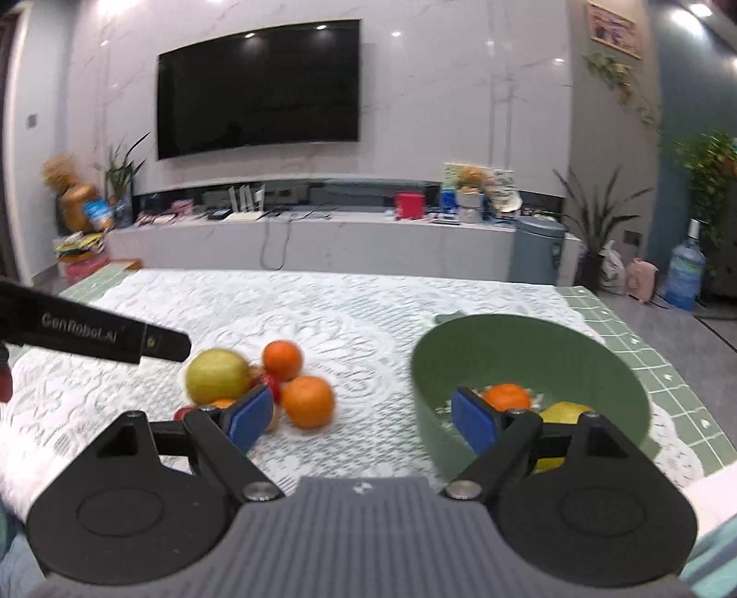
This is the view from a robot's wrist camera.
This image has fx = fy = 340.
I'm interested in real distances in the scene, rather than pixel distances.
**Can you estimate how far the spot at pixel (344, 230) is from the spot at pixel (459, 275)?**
Best guess: 2.0 feet.

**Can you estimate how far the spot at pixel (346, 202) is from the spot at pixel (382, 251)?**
Best guess: 1.4 feet.

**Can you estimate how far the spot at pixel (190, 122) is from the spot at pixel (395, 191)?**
Best guess: 4.2 feet.

